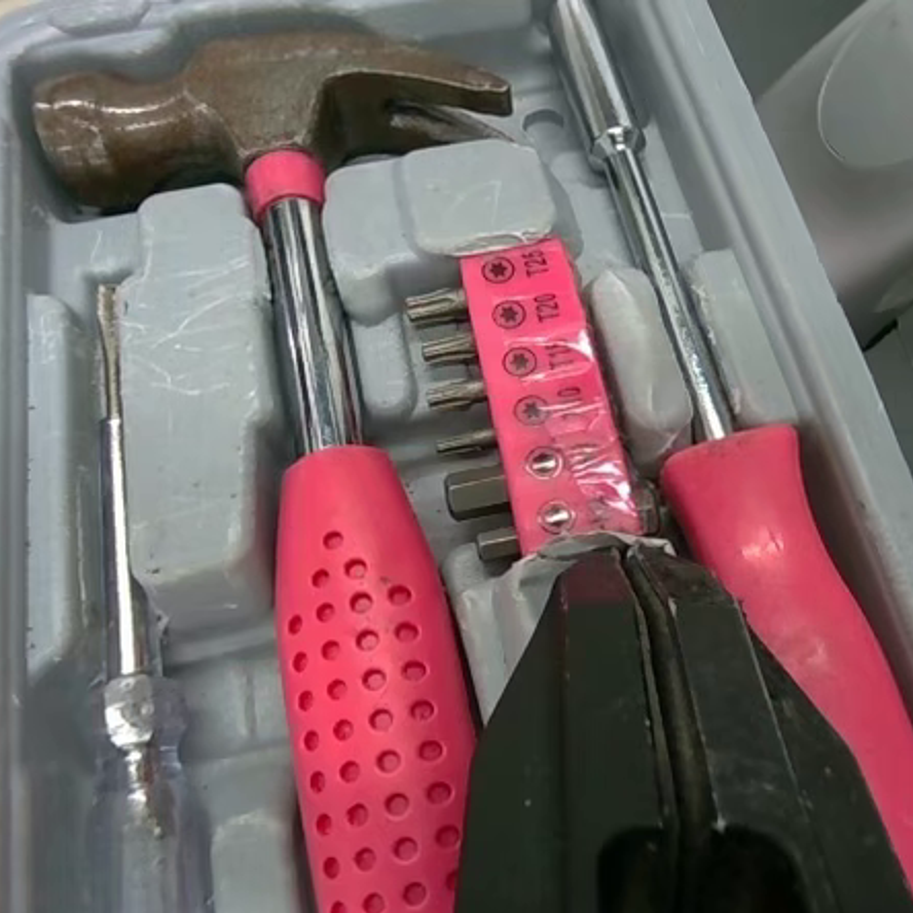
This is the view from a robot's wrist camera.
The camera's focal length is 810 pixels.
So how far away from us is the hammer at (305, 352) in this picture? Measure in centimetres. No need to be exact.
roughly 11 cm
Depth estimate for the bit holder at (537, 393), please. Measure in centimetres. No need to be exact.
roughly 11 cm
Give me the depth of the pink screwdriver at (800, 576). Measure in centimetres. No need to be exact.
roughly 10 cm
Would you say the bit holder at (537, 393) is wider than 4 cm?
no
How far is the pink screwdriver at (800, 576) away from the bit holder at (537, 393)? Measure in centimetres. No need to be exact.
roughly 4 cm
